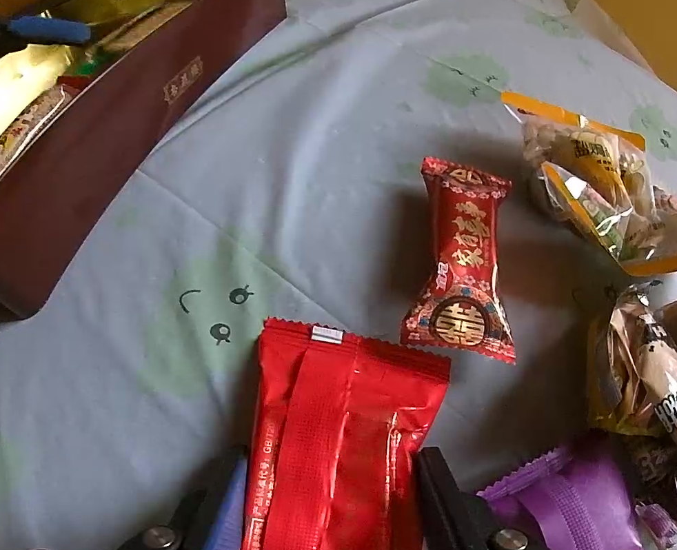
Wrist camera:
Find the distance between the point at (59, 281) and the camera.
15.1 centimeters.
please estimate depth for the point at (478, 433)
12.0 centimeters.
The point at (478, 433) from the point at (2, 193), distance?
18.0 centimeters.
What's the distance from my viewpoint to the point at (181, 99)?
19.8 centimeters.
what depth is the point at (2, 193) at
11.2 centimeters.
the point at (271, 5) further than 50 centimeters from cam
No.
